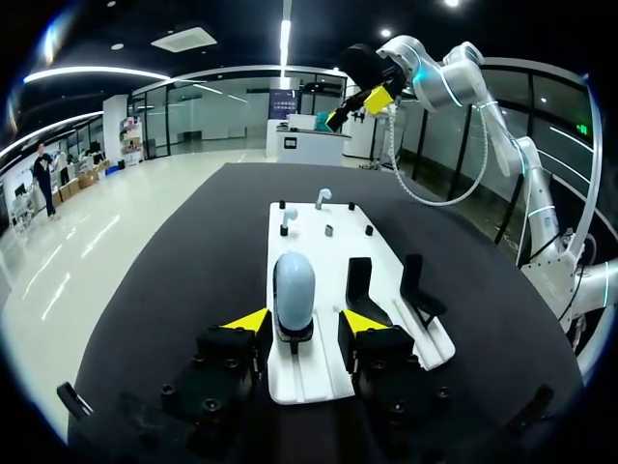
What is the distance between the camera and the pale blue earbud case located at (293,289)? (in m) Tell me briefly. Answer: That's 0.11 m.
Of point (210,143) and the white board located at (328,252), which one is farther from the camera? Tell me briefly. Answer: The more distant is point (210,143).
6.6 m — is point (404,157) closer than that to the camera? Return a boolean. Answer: True
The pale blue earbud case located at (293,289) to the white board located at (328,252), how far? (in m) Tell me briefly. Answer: I get 0.13 m.
